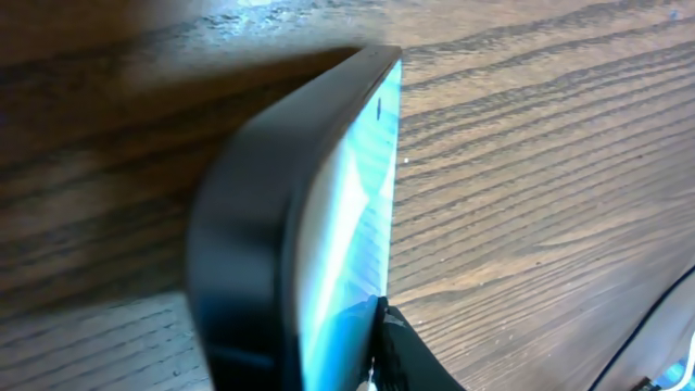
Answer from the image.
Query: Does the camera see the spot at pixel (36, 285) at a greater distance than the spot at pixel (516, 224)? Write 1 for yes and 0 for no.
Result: 0
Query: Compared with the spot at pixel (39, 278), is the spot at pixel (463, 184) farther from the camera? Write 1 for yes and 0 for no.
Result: 1
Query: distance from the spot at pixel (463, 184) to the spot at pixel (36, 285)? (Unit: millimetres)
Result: 116 millimetres
